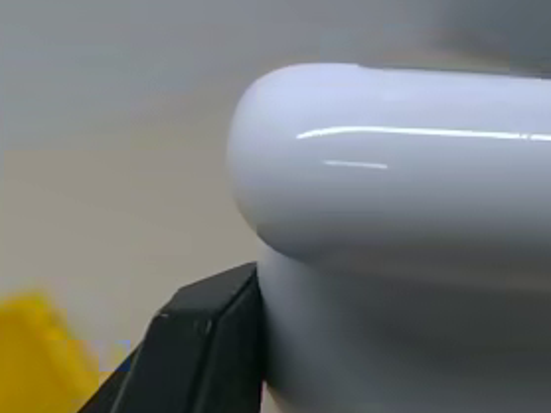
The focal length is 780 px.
Could you check if point <480, 327> is closer to the camera than 200 mm? Answer yes or no. yes
Where along the depth axis is point <447, 277>, counting from the camera? No need to be exact. about 75 mm
Depth of point <364, 70> from the viewer? No need to be exact. about 80 mm
Depth to point <397, 141>, please. No need to be exact. about 72 mm
